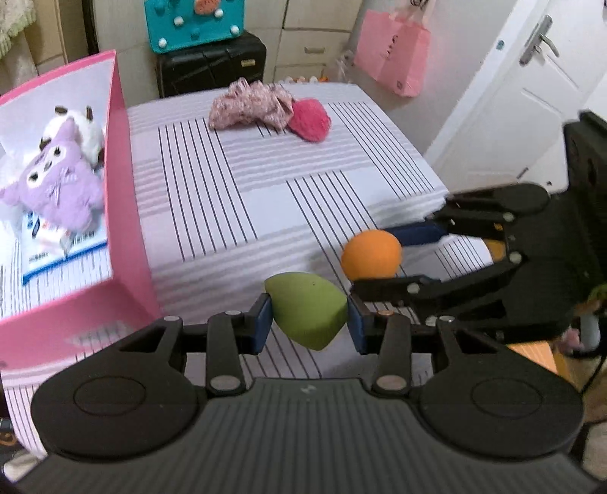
Suppose a depth sensor read the fluffy pink pom-pom as exactly as far away as the green egg-shaped sponge at pixel <305, 308>, and the reading for the green egg-shaped sponge at pixel <305, 308> was accurate. Was the reading for the fluffy pink pom-pom too low or too high? Too low
In 'the orange sponge at pixel <371, 255> is ___ the camera than the fluffy pink pom-pom', which phrase, closer to or farther from, would make the sentence right? Closer to
